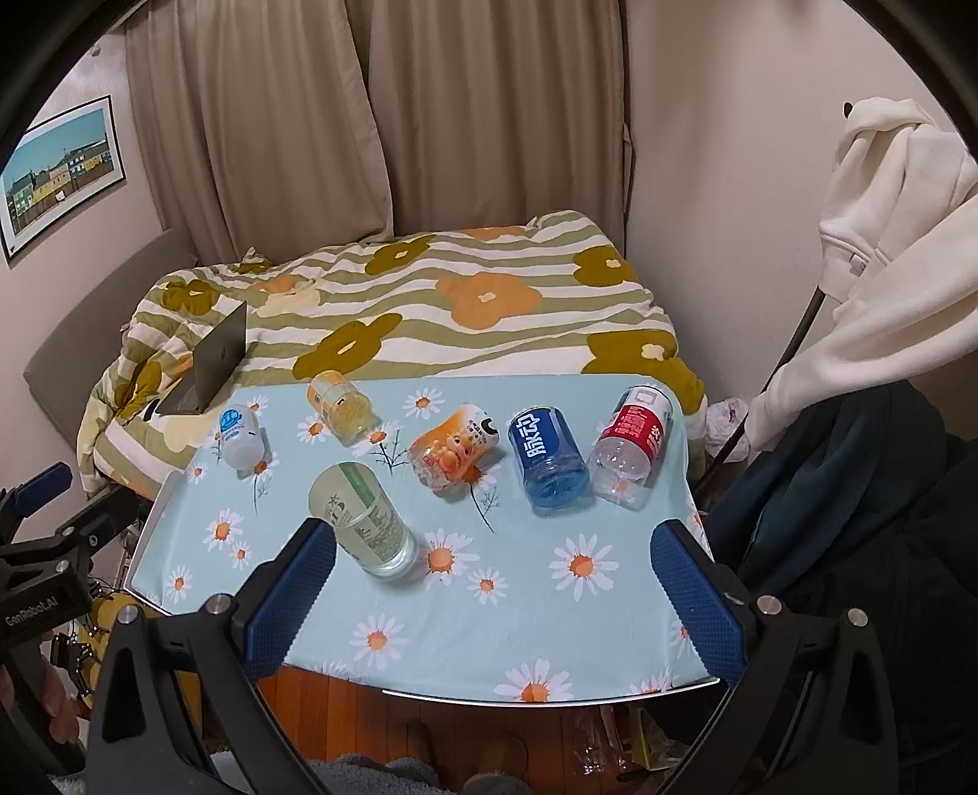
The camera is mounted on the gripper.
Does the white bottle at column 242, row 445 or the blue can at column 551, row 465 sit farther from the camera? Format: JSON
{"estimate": "white bottle"}
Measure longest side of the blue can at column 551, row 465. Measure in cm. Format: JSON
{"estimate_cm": 10.4}
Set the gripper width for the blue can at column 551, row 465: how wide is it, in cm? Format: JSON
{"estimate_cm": 5.8}
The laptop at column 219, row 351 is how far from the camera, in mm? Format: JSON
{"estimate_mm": 825}
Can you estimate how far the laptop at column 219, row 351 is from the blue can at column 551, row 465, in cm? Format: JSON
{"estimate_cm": 95.9}
